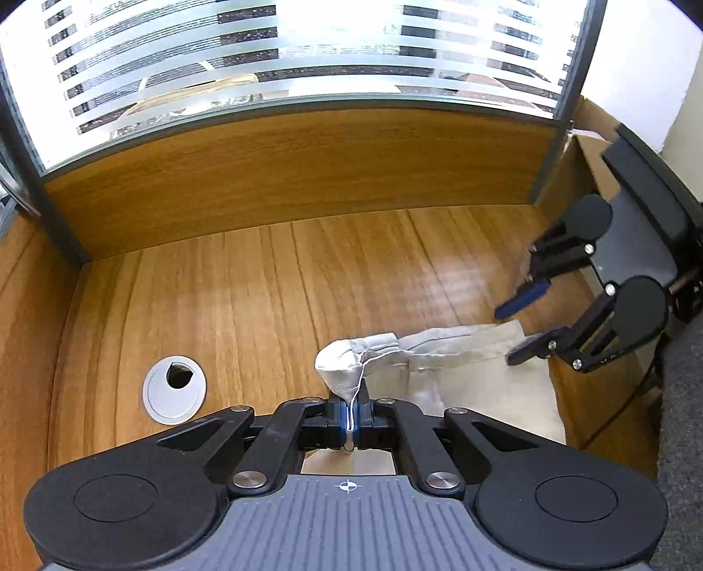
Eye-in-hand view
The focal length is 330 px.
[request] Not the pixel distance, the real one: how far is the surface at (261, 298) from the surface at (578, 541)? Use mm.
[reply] 282mm
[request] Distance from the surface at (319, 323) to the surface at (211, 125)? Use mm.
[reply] 193mm
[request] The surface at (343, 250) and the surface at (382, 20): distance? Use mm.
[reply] 218mm
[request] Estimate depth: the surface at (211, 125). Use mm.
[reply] 231mm
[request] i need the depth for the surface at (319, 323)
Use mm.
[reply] 276mm
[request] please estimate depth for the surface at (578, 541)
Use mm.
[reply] 36mm
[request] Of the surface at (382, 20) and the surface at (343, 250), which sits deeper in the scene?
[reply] The surface at (343, 250)
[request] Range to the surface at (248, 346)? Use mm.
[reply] 260mm
